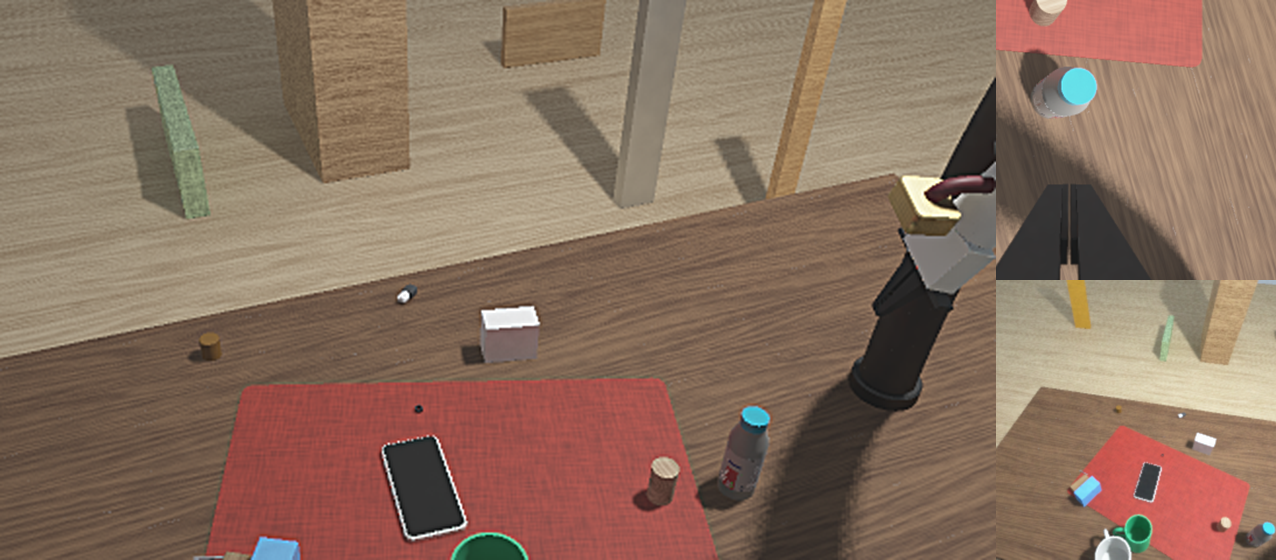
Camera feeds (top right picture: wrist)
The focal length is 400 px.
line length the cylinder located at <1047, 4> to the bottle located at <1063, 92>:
114 mm
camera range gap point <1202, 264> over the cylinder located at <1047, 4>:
126 mm
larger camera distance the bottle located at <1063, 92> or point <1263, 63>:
point <1263, 63>
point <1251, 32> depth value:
533 mm
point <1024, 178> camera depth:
420 mm
